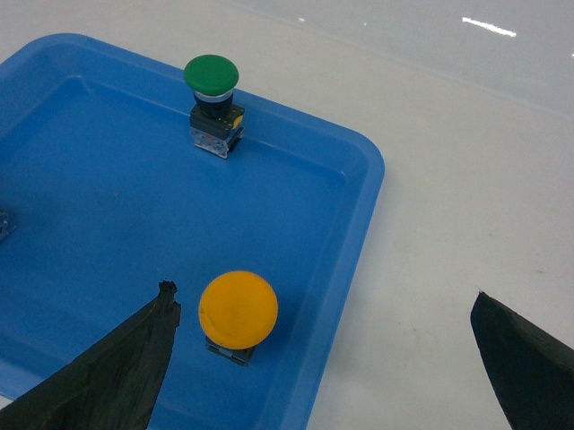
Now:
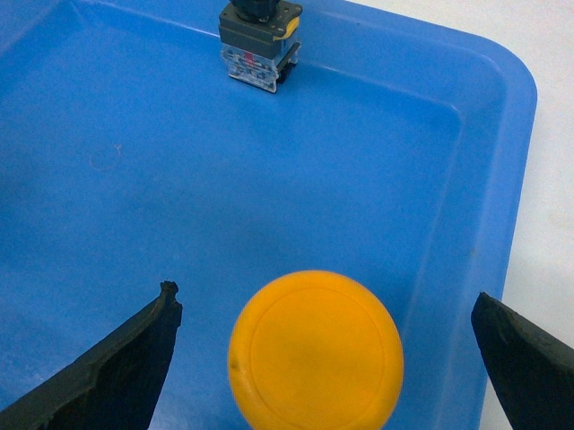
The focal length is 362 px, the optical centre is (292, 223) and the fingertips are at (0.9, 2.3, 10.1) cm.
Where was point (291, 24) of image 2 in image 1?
[237, 120]
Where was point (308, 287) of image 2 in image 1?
[237, 278]
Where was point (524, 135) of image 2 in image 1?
[373, 195]
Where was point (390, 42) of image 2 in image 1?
[301, 129]
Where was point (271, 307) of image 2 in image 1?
[219, 286]
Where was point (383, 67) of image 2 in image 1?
[297, 144]
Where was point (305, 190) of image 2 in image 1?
[243, 223]
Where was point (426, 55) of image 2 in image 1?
[323, 140]
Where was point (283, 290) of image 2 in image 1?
[226, 279]
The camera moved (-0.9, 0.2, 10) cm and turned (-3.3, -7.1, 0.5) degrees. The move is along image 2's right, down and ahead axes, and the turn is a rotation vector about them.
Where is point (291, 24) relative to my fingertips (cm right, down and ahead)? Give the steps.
In image 1: (237, 120)
Lens distortion: small
Corrected for the turn = (237, 120) rotated by (3.3, 7.1, -0.5) degrees = (281, 99)
Parallax in y = 99 - 24 = 75 px
Pixels from centre = 99 - 223 = -124 px
Depth = (focal length * move down - pixels from centre * move ahead) / parallax = (362 * 0.2 - (-124) * 10) / 75 = (72.4 - (-1240)) / 75 = 1312.4 / 75 = 17.5 cm
Right of the camera: about 0.0 cm
Down from the camera: about -9.8 cm
From the fingertips = (right, down, depth) - fingertips = (0.0, -9.8, 17.5) - (0.9, 2.3, 10.1) = (-0.9, -12.1, 7.4) cm
If I closed now, would that point be between the fingertips? no
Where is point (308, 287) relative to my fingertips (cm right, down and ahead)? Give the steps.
In image 1: (237, 278)
Lens distortion: small
Corrected for the turn = (237, 278) rotated by (3.3, 7.1, -0.5) degrees = (283, 257)
Parallax in y = 257 - 287 = -30 px
Pixels from centre = 257 - 223 = 34 px
Depth = (focal length * move down - pixels from centre * move ahead) / parallax = (362 * 0.2 - 34 * 10) / (-30) = (72.4 - 340) / (-30) = -267.6 / (-30) = 8.9 cm
Right of the camera = (x - centre x) * depth / focal length = (308 - 292) * 8.9 / 362 = 0.4 cm
Down from the camera = (y - centre y) * depth / focal length = (287 - 223) * 8.9 / 362 = 1.6 cm
From the fingertips = (right, down, depth) - fingertips = (0.4, 1.6, 8.9) - (0.9, 2.3, 10.1) = (-0.5, -0.7, -1.2) cm
If I closed now, would that point be between the fingertips? maybe
